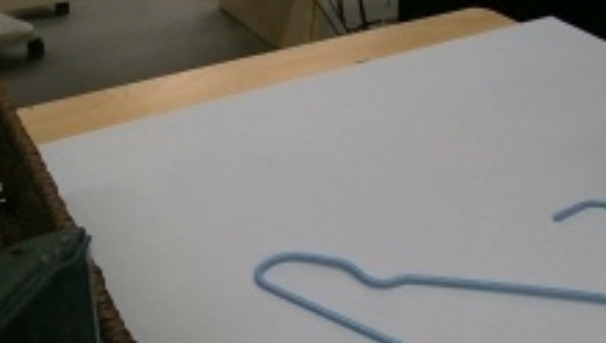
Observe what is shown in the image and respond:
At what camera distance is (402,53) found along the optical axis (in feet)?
2.015

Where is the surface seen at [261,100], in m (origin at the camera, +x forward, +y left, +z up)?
(0.515, 0.035, 0.059)

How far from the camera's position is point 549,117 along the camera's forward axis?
52.8 centimetres

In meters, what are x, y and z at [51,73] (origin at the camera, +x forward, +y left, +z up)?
(1.719, 0.713, 0.276)

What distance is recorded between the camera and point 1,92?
26.2 centimetres

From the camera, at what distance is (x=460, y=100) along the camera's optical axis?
0.542m

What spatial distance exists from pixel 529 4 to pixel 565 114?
79.4 cm

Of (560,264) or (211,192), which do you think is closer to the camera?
(560,264)

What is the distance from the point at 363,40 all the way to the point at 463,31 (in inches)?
5.09

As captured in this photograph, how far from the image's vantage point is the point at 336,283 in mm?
349

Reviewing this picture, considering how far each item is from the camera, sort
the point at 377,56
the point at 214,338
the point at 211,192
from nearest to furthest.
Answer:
the point at 214,338 → the point at 211,192 → the point at 377,56

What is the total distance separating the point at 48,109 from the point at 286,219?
0.254 m

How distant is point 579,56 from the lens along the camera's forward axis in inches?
25.11

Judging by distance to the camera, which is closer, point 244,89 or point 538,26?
point 244,89

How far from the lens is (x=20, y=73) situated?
67.24 inches

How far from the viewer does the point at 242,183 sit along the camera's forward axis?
42.0 cm

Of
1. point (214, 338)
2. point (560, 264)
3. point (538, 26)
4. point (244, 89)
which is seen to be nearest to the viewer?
point (214, 338)

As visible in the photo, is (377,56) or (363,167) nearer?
(363,167)

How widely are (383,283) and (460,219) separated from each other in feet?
0.289

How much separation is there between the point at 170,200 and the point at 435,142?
0.706ft

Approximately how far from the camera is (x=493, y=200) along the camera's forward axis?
424 millimetres

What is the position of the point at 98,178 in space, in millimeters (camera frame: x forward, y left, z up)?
(414, 141, -5)

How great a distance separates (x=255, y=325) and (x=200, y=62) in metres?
1.594
